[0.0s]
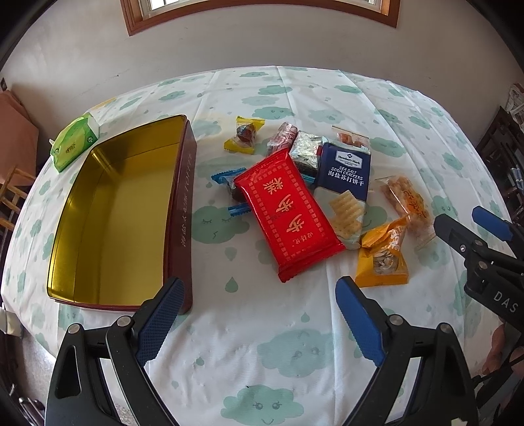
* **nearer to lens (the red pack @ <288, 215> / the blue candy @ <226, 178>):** red pack
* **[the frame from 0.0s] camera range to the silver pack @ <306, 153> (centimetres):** 21.0
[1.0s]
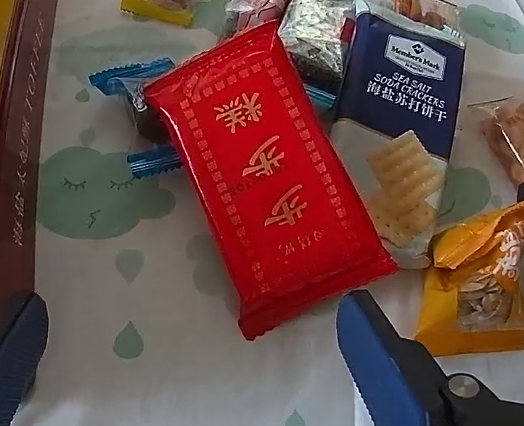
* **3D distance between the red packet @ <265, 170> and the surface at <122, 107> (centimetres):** 8.4
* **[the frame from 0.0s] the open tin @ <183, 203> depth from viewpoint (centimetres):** 18.6
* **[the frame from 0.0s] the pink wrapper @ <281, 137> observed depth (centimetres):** 21.7
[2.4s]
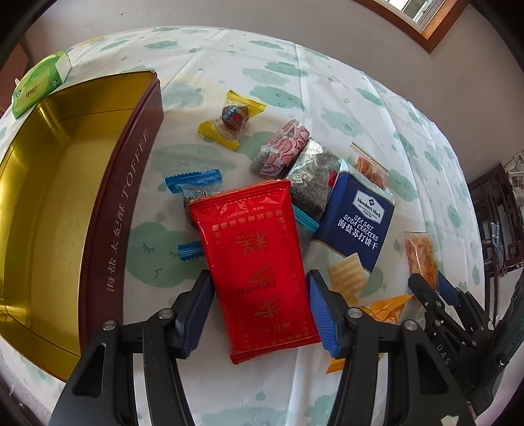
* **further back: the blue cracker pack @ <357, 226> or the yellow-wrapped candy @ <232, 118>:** yellow-wrapped candy
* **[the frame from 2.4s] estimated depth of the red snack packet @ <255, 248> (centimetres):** 10.3
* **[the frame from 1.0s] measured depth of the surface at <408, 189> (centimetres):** 17.8
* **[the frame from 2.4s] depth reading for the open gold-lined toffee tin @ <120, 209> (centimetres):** 10.9
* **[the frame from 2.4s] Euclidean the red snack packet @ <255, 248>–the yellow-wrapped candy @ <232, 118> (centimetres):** 11.9
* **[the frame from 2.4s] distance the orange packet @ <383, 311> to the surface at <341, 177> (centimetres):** 10.7
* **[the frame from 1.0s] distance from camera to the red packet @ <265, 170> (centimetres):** 16.3
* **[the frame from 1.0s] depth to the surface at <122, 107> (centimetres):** 19.9
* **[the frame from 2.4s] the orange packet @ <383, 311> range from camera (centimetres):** 12.0
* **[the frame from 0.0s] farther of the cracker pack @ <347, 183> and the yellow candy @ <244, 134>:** yellow candy
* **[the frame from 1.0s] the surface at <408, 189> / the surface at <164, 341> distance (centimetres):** 11.3
